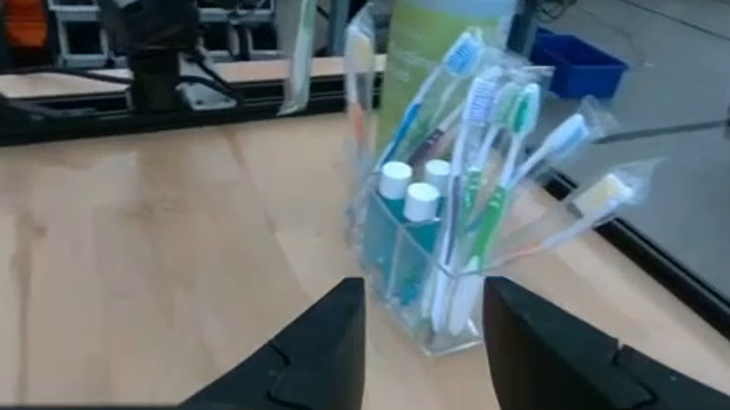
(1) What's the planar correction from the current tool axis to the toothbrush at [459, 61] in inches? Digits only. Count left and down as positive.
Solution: [-2.1, -0.6]
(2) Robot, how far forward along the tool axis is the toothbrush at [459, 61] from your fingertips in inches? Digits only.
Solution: 12.4
